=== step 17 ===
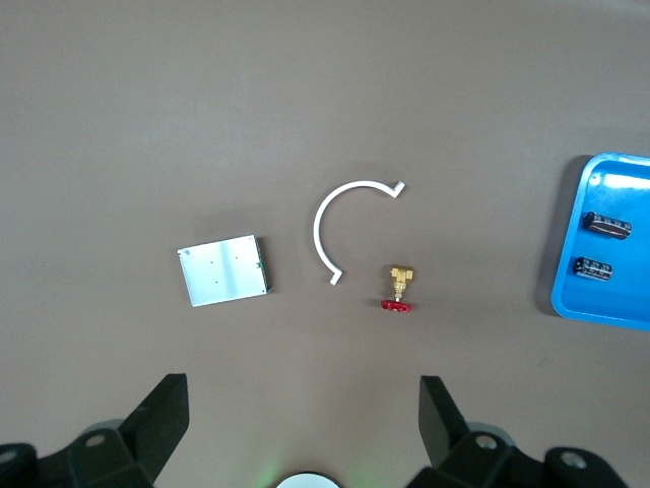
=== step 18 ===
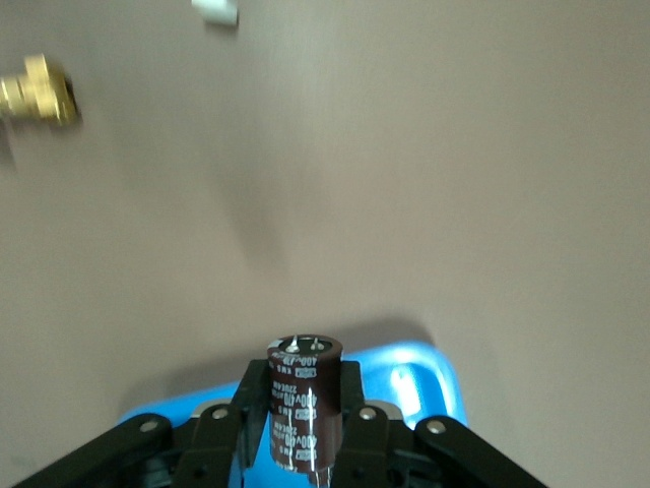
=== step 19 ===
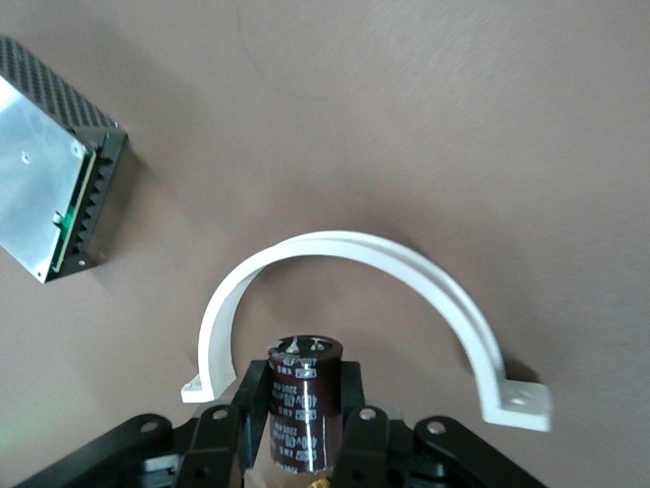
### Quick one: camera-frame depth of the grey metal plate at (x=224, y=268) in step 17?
641 millimetres.

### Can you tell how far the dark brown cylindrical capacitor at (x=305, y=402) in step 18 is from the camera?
149 millimetres.

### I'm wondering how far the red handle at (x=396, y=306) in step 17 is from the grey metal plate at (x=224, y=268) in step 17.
285 millimetres.

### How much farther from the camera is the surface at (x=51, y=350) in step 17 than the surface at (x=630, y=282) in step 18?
408 millimetres.

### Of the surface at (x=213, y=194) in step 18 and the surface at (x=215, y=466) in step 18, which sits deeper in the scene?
The surface at (x=213, y=194) in step 18.

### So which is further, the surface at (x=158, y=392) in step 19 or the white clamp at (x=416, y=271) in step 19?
The surface at (x=158, y=392) in step 19.

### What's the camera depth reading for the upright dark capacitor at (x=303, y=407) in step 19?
149 millimetres.

